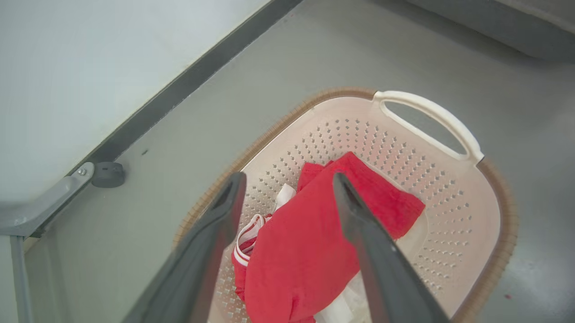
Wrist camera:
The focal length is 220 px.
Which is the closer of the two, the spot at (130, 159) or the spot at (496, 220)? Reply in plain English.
Closer: the spot at (496, 220)
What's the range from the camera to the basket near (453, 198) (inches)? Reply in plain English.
I'd say 9.0 inches.
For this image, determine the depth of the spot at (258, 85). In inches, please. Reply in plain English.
The depth is 18.5 inches.
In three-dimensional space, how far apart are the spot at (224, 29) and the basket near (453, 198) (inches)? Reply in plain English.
Approximately 20.4 inches.
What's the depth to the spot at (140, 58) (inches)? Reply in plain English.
The spot at (140, 58) sits about 15.7 inches away.
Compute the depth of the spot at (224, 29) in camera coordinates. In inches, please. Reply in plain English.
I'd estimate 18.3 inches.
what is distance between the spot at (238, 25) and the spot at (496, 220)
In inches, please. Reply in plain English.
The distance is about 21.9 inches.
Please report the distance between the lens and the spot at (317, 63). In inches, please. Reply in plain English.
It's about 18.0 inches away.
